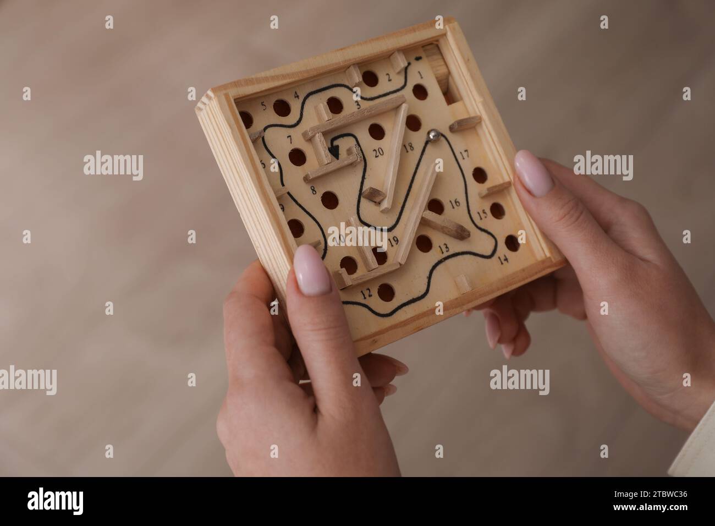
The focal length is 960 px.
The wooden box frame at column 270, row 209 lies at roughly thirty-seven centimetres from the camera.
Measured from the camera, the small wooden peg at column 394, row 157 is thirty-nine centimetres away.
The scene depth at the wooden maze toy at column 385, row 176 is forty centimetres.
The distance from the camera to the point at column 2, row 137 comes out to fifty centimetres.
